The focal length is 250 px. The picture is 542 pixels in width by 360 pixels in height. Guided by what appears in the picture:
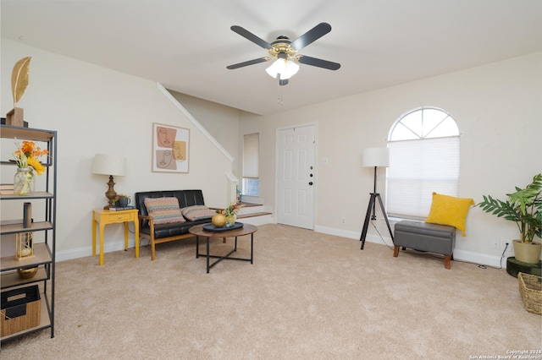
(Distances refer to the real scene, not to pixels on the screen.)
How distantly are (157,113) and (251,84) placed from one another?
1627 mm

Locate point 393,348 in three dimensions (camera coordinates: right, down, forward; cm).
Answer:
(81, 112, 165)

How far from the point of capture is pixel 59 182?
3.16 meters

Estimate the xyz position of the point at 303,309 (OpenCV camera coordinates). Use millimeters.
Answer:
(276, 1101, 2104)

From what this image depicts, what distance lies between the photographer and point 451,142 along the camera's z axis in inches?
141

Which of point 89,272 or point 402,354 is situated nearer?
point 402,354

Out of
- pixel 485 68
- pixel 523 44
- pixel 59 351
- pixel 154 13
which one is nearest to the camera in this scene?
pixel 59 351

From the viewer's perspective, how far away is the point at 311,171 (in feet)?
17.0

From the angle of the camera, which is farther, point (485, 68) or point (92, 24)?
point (485, 68)

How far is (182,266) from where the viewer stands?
3023 mm

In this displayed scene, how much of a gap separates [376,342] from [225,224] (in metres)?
2.01

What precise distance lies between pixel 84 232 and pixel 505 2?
5.18 meters

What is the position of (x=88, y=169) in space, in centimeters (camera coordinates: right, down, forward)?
(-250, -15, 340)

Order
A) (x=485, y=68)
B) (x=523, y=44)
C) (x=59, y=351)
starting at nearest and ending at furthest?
(x=59, y=351) → (x=523, y=44) → (x=485, y=68)

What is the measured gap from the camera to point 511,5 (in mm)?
2125

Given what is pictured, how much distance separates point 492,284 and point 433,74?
280 cm

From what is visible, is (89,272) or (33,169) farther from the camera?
(89,272)

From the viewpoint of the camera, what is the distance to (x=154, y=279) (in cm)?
266

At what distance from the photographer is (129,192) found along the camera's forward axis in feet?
12.5

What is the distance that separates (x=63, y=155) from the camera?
3205 millimetres

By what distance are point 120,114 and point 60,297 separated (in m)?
2.53

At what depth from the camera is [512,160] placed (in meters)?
3.10

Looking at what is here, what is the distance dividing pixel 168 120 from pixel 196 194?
136cm
